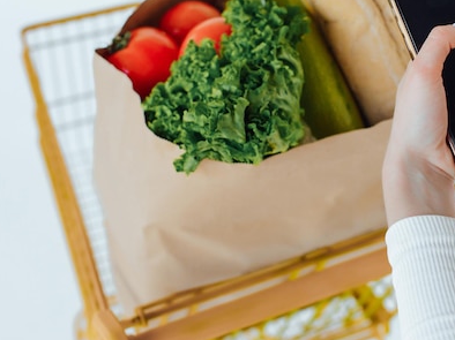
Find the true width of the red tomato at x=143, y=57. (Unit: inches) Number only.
2.8
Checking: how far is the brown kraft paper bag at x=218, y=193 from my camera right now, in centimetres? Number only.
118.9
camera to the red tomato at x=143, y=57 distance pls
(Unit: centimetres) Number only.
131.2
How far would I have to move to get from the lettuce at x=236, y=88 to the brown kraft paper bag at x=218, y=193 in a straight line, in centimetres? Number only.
10.5
